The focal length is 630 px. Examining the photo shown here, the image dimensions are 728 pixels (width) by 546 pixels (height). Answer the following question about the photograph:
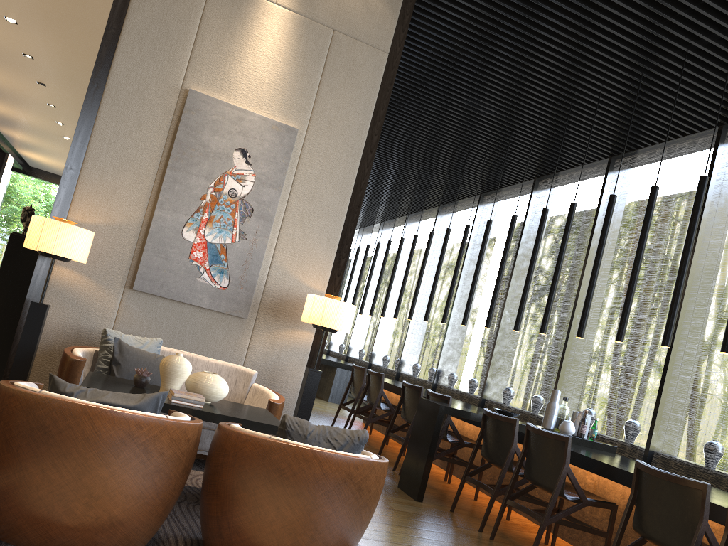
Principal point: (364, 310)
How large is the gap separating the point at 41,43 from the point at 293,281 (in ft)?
25.5

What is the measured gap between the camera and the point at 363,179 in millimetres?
5022

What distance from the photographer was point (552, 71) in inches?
230

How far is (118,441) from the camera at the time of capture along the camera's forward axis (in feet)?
7.30

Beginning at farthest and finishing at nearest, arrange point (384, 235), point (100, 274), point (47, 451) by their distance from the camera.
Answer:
point (384, 235) > point (100, 274) > point (47, 451)

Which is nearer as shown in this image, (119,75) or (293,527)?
(293,527)

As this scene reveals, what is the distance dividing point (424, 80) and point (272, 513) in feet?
17.6

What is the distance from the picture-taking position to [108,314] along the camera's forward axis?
4426 millimetres

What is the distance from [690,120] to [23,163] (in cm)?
2221

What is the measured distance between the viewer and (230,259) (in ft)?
15.3

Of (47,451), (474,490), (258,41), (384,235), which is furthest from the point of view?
(384,235)

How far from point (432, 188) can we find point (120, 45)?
6.79 m

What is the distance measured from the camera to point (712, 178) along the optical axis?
19.5 ft

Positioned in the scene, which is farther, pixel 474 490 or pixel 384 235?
pixel 384 235

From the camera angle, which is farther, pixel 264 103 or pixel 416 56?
pixel 416 56

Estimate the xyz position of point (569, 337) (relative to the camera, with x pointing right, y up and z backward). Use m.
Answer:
(2.38, -0.31, -7.27)

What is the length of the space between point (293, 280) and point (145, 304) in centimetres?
110

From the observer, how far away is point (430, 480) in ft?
19.2

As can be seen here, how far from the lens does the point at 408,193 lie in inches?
445

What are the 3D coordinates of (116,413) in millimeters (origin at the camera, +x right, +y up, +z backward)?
(-871, -363, -2218)

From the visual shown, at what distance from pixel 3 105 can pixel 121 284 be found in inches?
509

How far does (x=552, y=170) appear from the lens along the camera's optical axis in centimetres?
832

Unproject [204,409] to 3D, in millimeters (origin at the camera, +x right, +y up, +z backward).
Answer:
(-826, -512, -3258)
